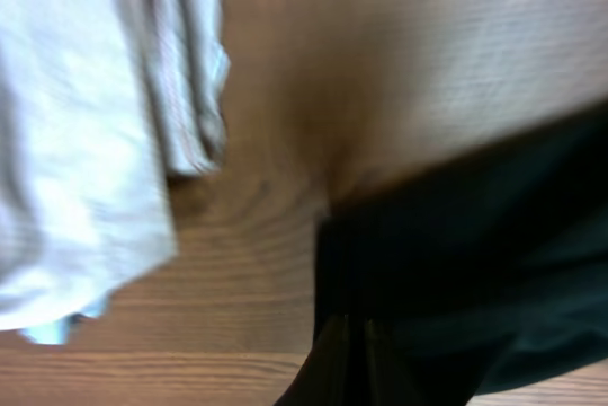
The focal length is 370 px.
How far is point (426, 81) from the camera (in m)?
0.183
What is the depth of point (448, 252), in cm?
20.5
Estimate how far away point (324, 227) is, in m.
0.216
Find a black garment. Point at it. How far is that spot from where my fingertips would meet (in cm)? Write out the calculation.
Where the fingertips would meet: pixel (355, 333), depth: about 9.5 cm
Black garment: pixel (529, 264), depth: about 19.5 cm
Forward = object depth - fingertip depth = 19.5 - 9.5 = 10.0 cm
Right of the fingertips: about 9.2 cm
Down from the fingertips: about -0.1 cm
Distance = sqrt(forward^2 + right^2 + down^2) = sqrt(10.0^2 + 9.2^2 + (-0.1)^2) = 13.6 cm
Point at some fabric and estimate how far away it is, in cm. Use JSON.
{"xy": [89, 150], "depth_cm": 14.9}
